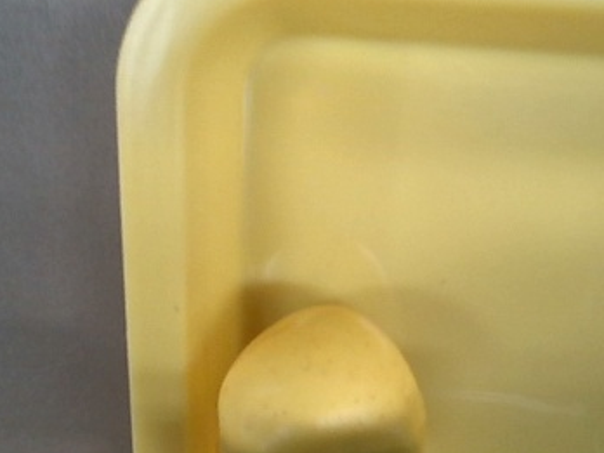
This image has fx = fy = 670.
Find the tray. Give the pixel, then the depth in inches. If something is missing from the image, reply 'null'. 186,96, 6.4 in
